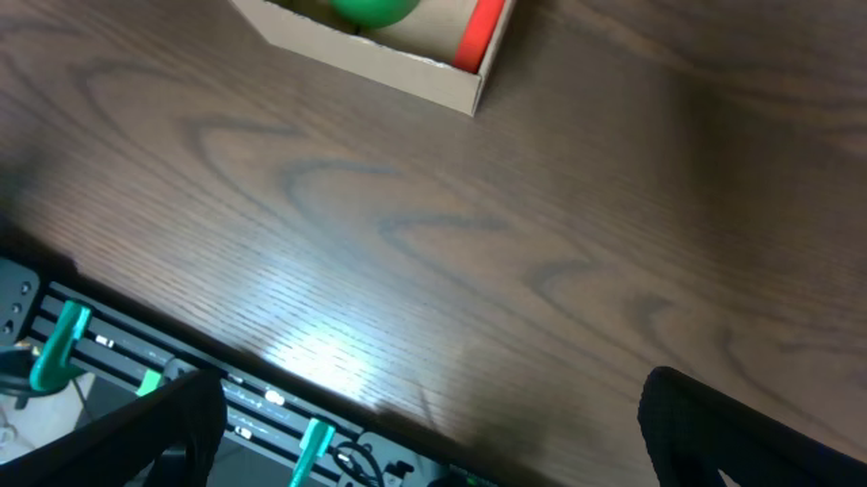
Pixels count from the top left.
how far sideways is the box located at [323, 39] from the tool tip
Use centimeters. Tell me briefly.

Looks like 7.9 centimeters left.

up/down in my cam frame to face the box located at [323, 39]
Tell me briefly.

Shift up.

Would moving the gripper 20 centimeters in its pointing direction leave it still before the box located at [323, 39]? Reply YES or NO.

YES.

